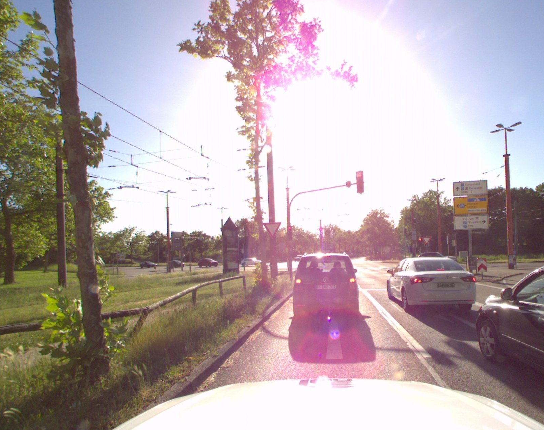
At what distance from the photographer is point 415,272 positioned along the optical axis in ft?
26.1

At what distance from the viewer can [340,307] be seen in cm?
792

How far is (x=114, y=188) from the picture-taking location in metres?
18.5

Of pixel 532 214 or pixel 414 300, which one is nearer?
pixel 414 300

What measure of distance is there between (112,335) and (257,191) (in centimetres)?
914

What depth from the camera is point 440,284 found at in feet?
24.6

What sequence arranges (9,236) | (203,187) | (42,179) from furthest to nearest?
(9,236) → (42,179) → (203,187)

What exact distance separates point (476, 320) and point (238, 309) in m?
5.65

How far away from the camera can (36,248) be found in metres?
34.8

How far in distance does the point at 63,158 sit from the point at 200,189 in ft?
65.5

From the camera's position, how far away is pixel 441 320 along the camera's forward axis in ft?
22.5

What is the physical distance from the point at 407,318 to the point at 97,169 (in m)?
6.77

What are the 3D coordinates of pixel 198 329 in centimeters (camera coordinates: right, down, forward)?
(-134, 213, 624)

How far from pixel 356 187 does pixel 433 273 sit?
31.6 feet

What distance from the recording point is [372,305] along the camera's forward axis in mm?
9386

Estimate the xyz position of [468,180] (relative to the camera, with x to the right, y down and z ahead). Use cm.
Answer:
(1344, -240, 2095)

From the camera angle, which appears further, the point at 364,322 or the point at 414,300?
the point at 414,300

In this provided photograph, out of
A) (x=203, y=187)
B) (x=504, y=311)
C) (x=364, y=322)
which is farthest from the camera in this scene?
(x=203, y=187)

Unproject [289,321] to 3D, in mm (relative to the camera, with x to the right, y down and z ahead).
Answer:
(435, 2504, 7605)

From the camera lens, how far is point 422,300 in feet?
24.6

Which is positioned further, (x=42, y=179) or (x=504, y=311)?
(x=42, y=179)

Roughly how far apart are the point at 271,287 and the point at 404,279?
17.6 ft

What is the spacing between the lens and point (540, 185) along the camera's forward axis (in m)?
61.4
